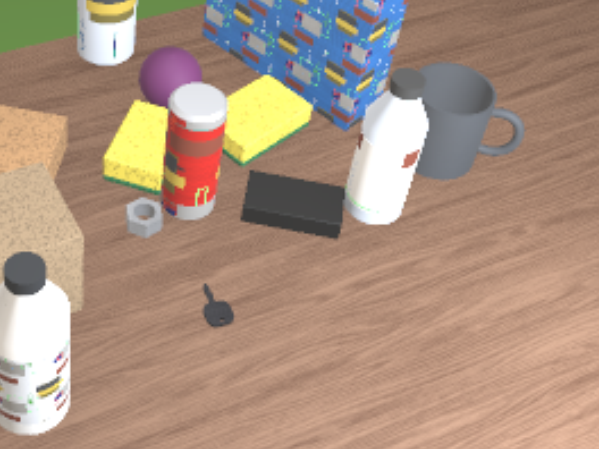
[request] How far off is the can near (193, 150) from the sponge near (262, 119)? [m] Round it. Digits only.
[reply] 0.16
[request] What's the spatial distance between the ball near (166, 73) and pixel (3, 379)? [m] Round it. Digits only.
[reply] 0.40
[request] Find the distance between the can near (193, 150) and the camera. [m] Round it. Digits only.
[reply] 0.94
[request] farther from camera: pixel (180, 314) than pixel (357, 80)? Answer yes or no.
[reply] No
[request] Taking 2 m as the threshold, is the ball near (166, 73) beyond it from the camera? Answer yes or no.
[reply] No
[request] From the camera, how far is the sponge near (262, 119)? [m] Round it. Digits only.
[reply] 1.08
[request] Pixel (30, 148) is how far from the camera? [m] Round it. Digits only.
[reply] 0.98
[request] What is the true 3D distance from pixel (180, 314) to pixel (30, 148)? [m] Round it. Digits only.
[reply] 0.22
